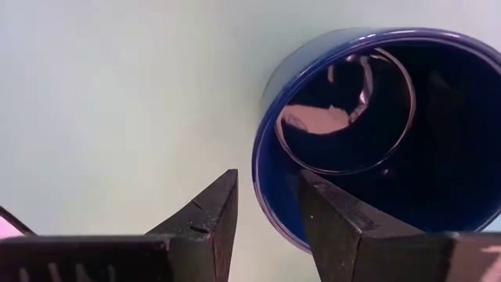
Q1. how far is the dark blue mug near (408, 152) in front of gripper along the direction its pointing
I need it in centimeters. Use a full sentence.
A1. Counting only the direction the gripper points, the dark blue mug near (408, 152) is ahead of the jaw tips by 5.4 cm.

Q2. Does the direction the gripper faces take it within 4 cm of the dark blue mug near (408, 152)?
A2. nope

